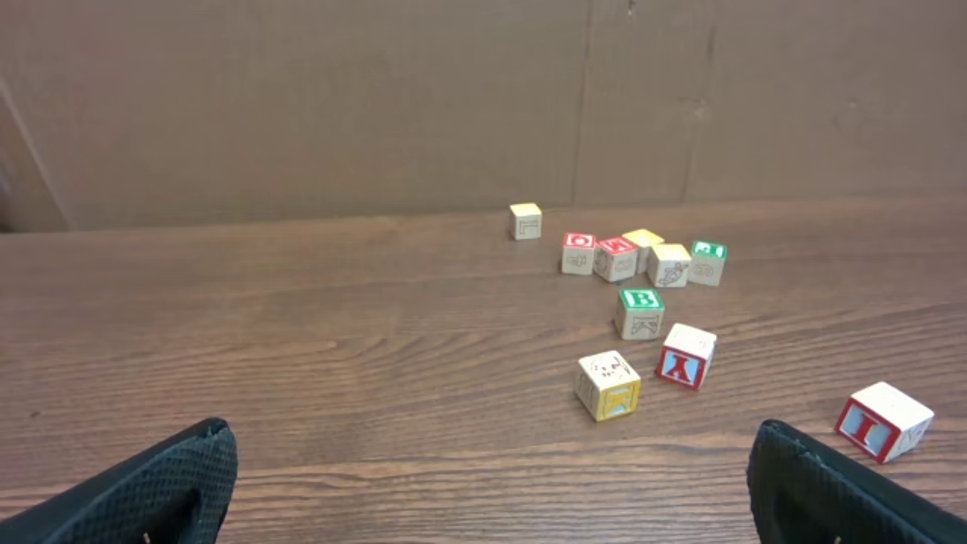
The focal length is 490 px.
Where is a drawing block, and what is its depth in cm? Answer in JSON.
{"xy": [884, 420], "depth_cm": 27.6}
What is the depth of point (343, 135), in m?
0.566
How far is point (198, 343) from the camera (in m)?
0.394
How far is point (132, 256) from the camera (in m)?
0.529
